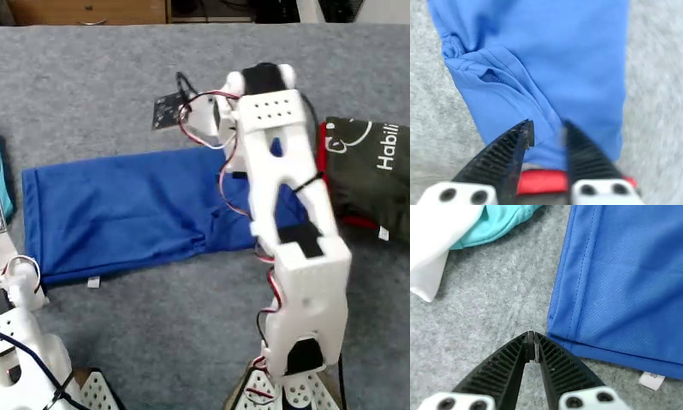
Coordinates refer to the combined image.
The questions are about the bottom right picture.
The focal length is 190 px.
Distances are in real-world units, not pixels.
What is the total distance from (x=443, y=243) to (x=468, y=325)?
2.39 inches

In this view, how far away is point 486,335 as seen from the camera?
0.148 m

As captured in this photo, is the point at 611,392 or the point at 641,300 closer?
the point at 611,392

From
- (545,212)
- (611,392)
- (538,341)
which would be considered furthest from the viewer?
(545,212)

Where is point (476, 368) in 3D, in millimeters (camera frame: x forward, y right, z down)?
(93, -31, 30)

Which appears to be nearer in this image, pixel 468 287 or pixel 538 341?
pixel 538 341

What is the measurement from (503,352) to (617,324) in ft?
0.244

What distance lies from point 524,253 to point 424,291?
0.075 metres

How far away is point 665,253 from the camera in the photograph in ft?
0.415

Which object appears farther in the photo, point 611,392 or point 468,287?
point 468,287

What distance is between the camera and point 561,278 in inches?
5.23

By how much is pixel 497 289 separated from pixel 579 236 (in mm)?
70

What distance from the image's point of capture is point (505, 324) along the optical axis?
14.6 centimetres

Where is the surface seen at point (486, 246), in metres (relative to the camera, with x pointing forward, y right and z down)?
(0.148, -0.042, -0.044)

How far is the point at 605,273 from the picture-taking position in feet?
0.427

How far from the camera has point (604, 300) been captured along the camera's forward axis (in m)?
0.128

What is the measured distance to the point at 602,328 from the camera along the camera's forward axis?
127mm

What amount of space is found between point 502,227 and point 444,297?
0.070 meters

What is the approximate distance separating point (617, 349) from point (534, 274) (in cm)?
7.7

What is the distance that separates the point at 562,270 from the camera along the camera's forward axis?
0.134m

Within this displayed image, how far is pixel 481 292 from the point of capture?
148 millimetres

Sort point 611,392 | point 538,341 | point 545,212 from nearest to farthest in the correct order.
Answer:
point 611,392
point 538,341
point 545,212

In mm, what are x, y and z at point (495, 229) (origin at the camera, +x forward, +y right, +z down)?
(131, -31, -51)
